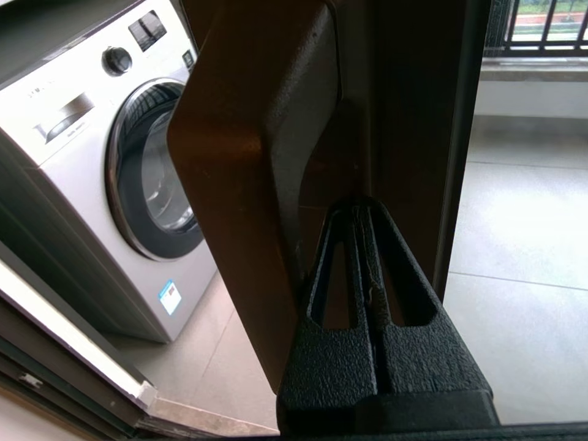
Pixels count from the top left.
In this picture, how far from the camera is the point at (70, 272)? 107.0 centimeters
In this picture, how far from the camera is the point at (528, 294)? 108.4 centimeters
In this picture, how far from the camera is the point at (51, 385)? 83.5 centimeters
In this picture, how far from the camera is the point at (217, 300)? 134.3 centimeters
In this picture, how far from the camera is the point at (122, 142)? 91.1 centimeters
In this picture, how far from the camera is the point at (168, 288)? 115.3 centimeters
